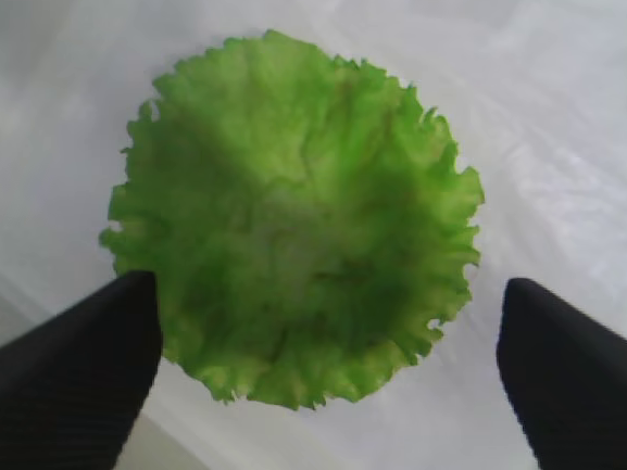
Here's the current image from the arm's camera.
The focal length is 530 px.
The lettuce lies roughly five centimetres from the fingertips.
